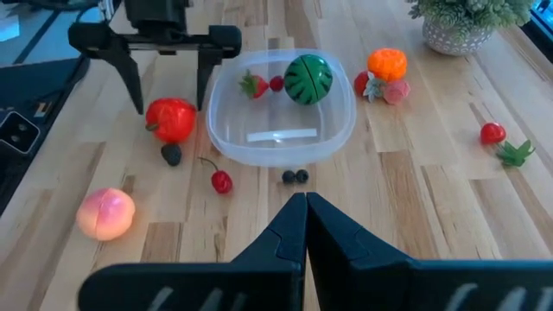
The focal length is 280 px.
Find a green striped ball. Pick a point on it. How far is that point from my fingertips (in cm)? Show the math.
Where the fingertips would meet: at (309, 204), depth ≈ 10.9 cm
Green striped ball: at (308, 78), depth ≈ 33.6 cm
Ahead = object depth - fingertip depth = 33.6 - 10.9 = 22.7 cm
Right of the fingertips ≈ 2.1 cm
Down from the fingertips ≈ -11.3 cm
Straight-line distance = √(ahead² + right² + down²) = √(22.7² + 2.1² + (-11.3)²) = 25.4 cm
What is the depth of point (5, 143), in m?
0.343
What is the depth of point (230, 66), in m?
0.448
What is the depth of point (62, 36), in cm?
53.9
